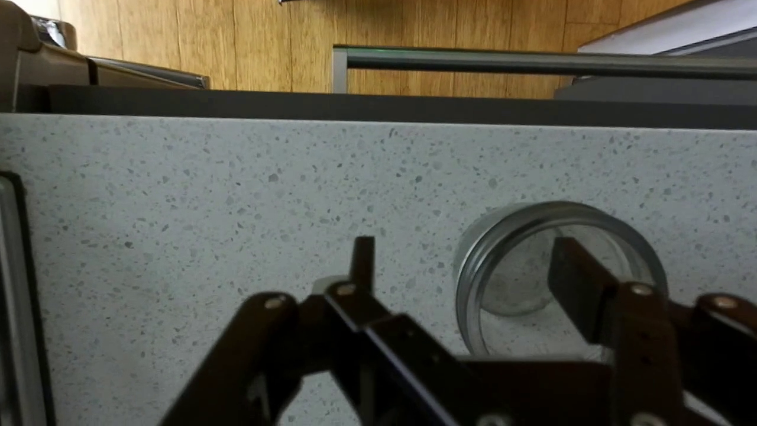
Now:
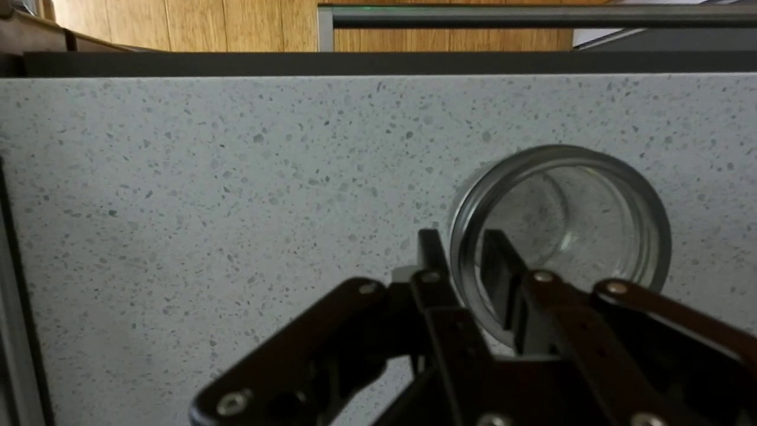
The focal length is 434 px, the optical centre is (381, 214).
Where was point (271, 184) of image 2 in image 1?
[283, 221]
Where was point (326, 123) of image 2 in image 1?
[339, 165]
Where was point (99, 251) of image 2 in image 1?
[113, 281]
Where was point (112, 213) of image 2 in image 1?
[128, 244]
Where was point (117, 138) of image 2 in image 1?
[138, 173]
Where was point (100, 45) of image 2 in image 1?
[121, 73]
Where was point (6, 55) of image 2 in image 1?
[31, 87]
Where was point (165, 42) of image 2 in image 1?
[175, 57]
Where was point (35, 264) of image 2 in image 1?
[50, 291]
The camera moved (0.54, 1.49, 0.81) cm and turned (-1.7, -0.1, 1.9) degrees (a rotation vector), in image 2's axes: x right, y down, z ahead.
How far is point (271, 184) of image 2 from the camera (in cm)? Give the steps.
In image 1: (283, 221)
Lens distortion: small
Without the rotation = (283, 221) rotated by (1.7, 0.1, -1.9) degrees = (284, 211)
Shift in y = 211 - 184 = 27 px
Pixels from centre = 211 - 214 = -3 px
Depth = (focal length * move down - pixels from centre * move ahead) / shift = (434 * 1.49 - (-3) * 0.81) / 27 = (646.66 - (-2.43)) / 27 = 649.09 / 27 = 24.0 cm
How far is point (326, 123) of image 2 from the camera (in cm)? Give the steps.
In image 1: (339, 165)
Lens distortion: small
Without the rotation = (339, 165) rotated by (1.7, 0.1, -1.9) degrees = (338, 153)
Shift in y = 153 - 123 = 30 px
Pixels from centre = 153 - 214 = -61 px
Depth = (focal length * move down - pixels from centre * move ahead) / shift = (434 * 1.49 - (-61) * 0.81) / 30 = (646.66 - (-49.41)) / 30 = 696.07 / 30 = 23.2 cm
